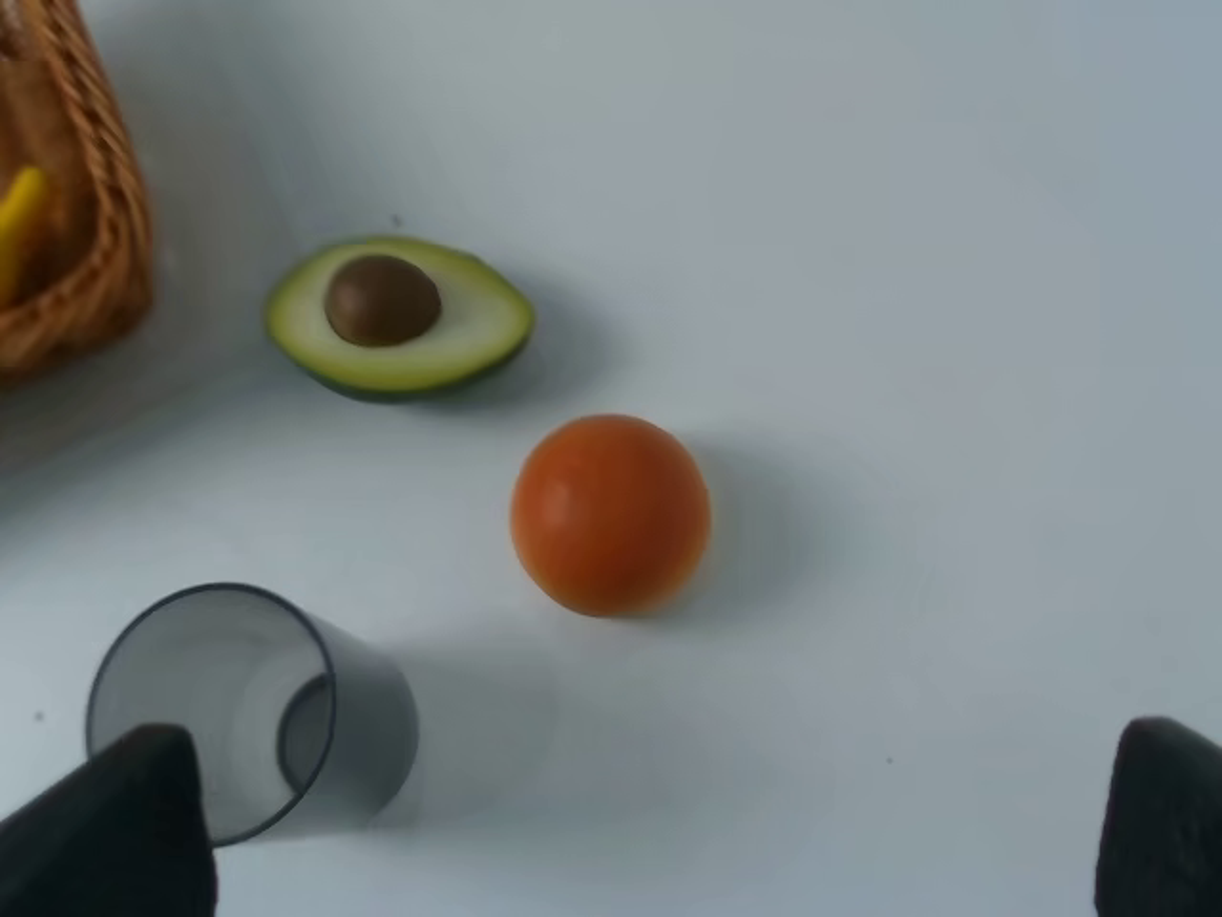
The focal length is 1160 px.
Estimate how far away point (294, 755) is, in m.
0.401
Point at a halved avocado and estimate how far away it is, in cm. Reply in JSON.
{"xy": [398, 319], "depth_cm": 40.0}
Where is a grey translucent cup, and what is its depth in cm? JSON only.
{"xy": [247, 709], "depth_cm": 39.1}
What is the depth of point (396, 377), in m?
0.399
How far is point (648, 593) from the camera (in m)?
0.370
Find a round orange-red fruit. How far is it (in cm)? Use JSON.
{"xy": [611, 514], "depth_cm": 36.0}
